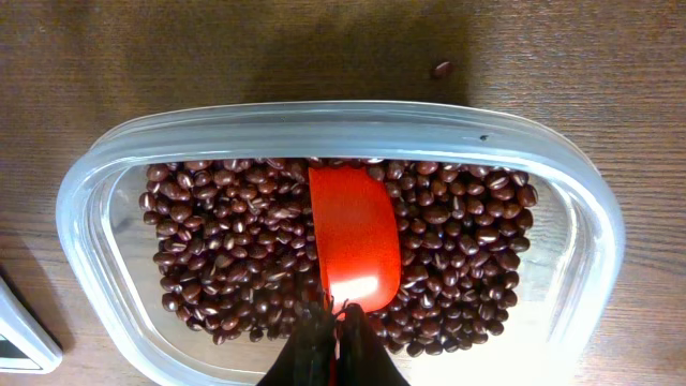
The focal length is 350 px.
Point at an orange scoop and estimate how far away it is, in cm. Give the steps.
Pixel: (358, 250)
Edges: (316, 243), (396, 233)
Size in pixels = √((396 - 316)² + (243 - 233)²) = 81 px
True size ≈ 2.7 cm
Depth = focal length · true size / size in pixels = 350 · 2.7 / 81 = 11.7 cm
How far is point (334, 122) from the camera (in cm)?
8.3
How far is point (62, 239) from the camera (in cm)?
10.2
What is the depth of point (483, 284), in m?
0.130
